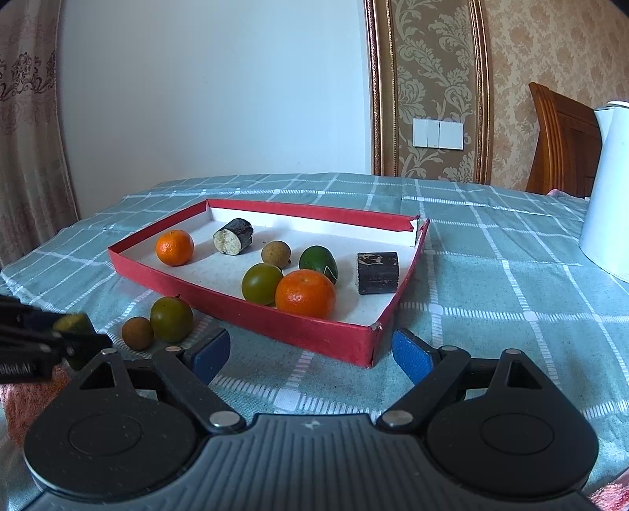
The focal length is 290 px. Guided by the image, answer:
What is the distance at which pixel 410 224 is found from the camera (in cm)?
31.1

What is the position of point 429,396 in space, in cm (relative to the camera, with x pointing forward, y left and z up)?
(6.3, -2.9, -3.3)

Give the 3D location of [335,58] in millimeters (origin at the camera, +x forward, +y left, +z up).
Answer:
(770, -77, 647)

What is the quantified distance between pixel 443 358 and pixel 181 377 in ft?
0.271

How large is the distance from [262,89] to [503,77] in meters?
0.852

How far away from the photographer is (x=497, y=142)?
0.838 meters

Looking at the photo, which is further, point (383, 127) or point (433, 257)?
point (383, 127)

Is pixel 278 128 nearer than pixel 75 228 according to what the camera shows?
No

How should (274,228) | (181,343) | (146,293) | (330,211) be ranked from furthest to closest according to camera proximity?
(274,228), (330,211), (146,293), (181,343)

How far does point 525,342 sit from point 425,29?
0.923m

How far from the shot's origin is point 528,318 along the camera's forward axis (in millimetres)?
197

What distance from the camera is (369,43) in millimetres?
673

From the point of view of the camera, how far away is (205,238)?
0.374 meters

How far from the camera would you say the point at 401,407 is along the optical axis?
60 mm

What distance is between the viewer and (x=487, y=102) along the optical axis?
73.5 centimetres

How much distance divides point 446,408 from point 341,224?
30.1cm

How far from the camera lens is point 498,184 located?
2.983ft
